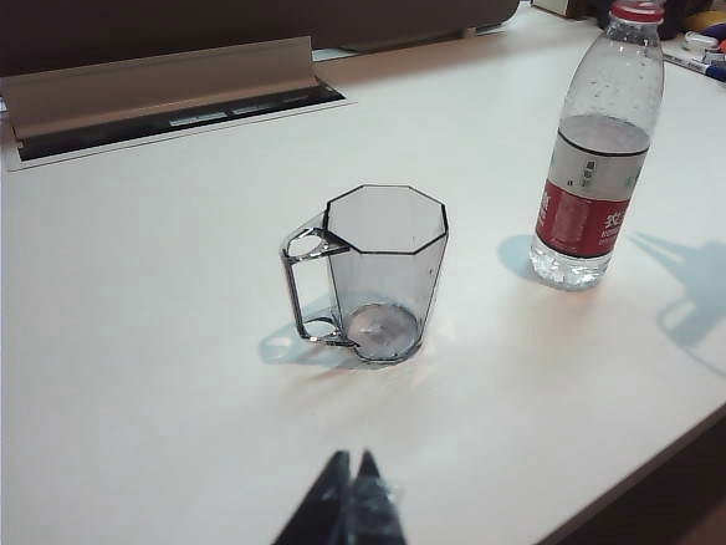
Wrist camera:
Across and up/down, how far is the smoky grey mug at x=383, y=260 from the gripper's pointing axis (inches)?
0.3 in left and 3.5 in down
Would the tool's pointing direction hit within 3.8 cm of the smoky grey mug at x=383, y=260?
No
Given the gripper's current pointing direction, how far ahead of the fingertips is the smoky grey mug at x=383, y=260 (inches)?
Approximately 8.7 in
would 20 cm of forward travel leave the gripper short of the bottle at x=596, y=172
Yes
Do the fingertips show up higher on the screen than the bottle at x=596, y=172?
No
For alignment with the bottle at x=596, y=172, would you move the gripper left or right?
Right
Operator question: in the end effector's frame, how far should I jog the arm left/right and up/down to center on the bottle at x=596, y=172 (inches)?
5.5 in right and 2.7 in down
